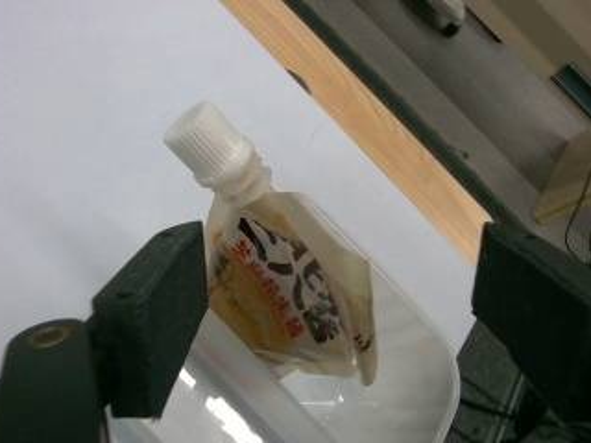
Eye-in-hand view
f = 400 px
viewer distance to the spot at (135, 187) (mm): 257
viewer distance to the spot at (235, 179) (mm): 129
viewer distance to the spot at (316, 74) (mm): 390
